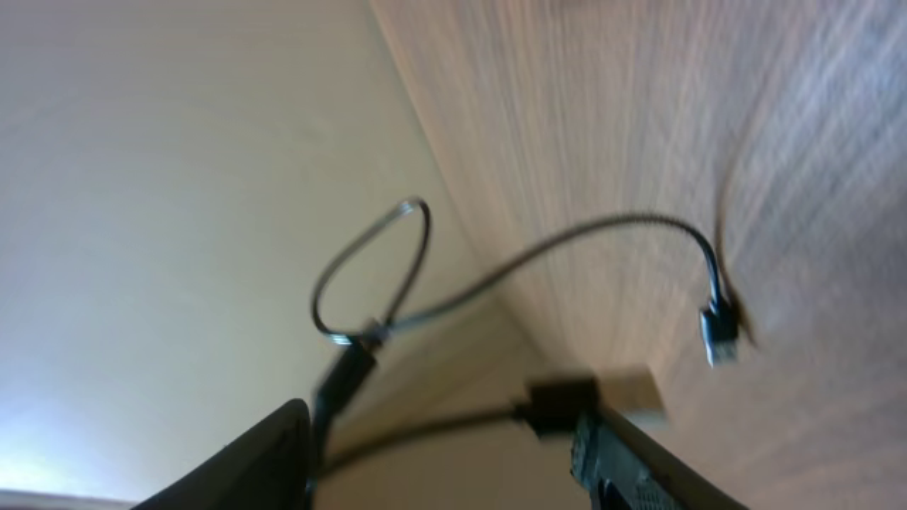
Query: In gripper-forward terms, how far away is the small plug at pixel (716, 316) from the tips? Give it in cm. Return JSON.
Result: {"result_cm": 11}
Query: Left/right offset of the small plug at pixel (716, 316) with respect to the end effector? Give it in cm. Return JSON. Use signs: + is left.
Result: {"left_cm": -12}
